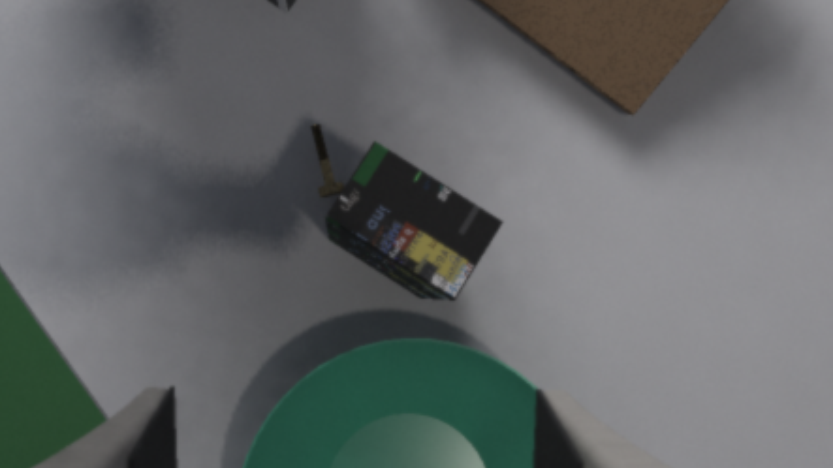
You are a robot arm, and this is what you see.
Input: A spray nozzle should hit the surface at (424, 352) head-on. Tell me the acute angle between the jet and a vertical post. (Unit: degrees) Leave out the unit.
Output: 54
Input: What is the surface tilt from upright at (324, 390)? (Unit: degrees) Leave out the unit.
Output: 41
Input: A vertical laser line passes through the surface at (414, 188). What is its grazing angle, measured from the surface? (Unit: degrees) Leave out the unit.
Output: 90
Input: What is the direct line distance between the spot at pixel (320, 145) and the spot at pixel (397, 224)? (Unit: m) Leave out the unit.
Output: 0.120
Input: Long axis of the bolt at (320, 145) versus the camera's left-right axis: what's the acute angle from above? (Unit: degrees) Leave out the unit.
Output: 76
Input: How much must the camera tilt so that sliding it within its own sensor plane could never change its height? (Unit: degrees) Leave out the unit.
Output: 7
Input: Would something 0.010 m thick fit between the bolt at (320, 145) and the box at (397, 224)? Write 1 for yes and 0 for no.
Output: 0
